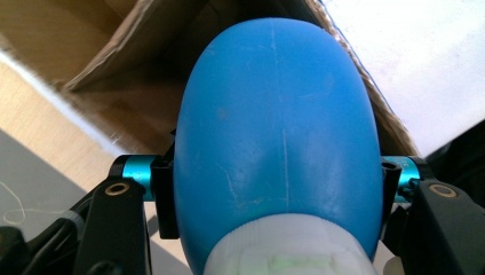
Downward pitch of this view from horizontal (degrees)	67 deg
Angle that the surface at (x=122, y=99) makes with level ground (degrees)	90 deg
